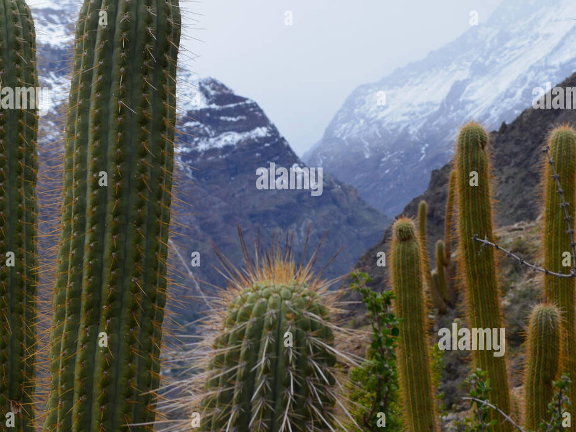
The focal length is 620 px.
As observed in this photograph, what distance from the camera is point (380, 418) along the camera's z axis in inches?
146

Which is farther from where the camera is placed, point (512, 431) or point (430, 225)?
point (430, 225)

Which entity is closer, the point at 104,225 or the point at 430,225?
the point at 104,225

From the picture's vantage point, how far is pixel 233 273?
3520 mm

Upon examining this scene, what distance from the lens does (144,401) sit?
3.57 meters

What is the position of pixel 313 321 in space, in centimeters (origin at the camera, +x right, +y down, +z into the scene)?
(13, 53, 314)

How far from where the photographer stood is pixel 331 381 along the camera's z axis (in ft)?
10.4

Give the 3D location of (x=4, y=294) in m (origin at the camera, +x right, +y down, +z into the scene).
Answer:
(-2.04, 0.56, 4.50)

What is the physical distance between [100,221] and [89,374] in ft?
2.81

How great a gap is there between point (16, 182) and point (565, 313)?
5410 mm

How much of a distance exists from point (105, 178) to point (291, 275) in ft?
3.87

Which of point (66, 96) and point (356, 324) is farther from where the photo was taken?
point (356, 324)

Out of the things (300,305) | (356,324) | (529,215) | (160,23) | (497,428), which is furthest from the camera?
(529,215)

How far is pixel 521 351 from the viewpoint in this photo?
14.7 metres

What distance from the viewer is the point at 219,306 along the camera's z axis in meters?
3.41

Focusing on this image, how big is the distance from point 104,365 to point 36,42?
287cm

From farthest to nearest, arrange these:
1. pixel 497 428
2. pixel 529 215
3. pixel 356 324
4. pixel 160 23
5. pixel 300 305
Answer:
pixel 529 215
pixel 356 324
pixel 497 428
pixel 160 23
pixel 300 305

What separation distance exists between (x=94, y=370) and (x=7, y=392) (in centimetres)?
142

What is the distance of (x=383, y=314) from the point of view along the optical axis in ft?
13.0

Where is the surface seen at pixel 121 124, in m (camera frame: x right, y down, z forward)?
(-0.94, -0.52, 3.53)

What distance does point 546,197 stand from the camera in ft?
21.4

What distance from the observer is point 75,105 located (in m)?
3.70

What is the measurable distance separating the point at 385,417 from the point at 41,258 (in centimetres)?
312
